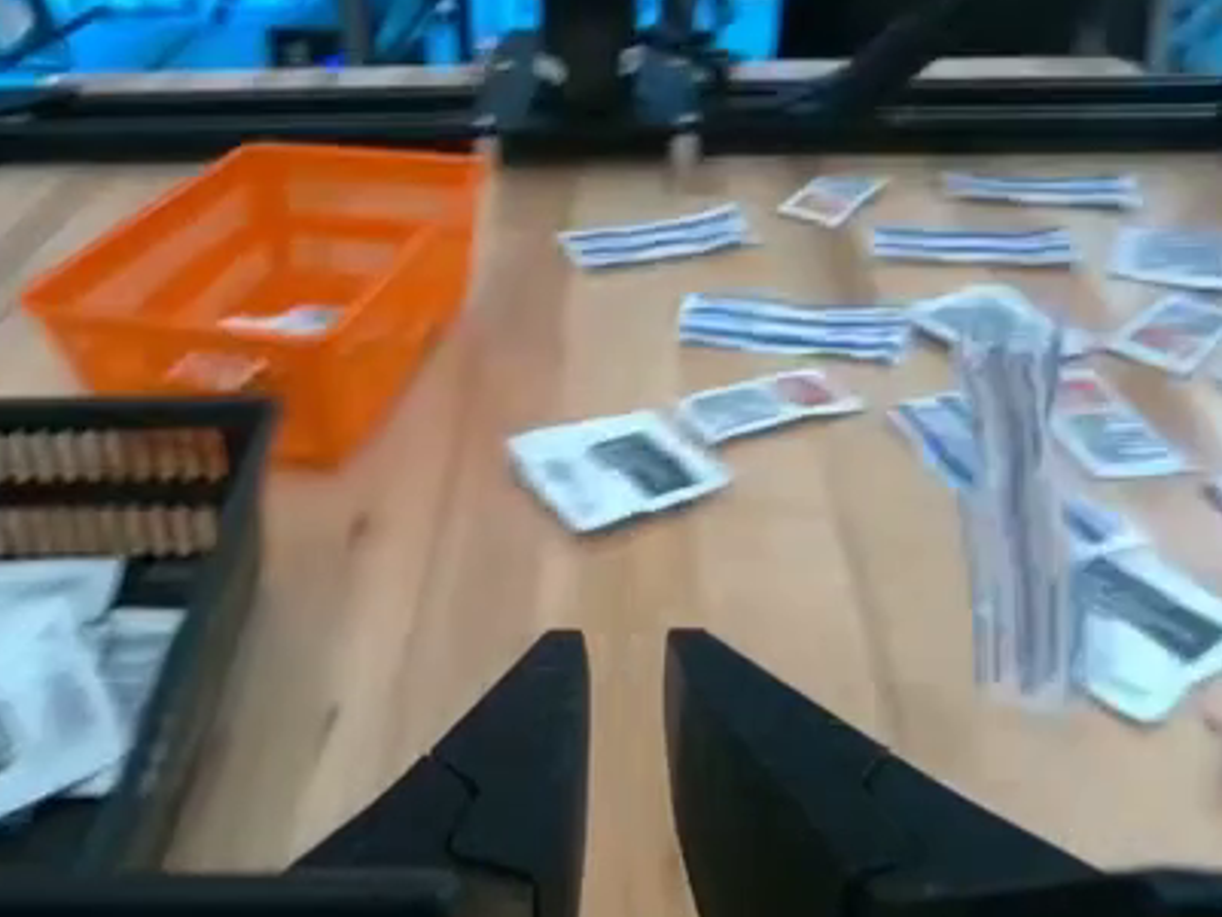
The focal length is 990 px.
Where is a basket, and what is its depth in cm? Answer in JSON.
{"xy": [306, 223], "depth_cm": 43.1}
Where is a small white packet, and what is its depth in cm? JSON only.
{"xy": [738, 409], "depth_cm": 34.7}
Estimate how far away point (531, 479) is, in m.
0.32
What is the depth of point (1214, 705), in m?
0.24
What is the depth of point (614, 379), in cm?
37.0
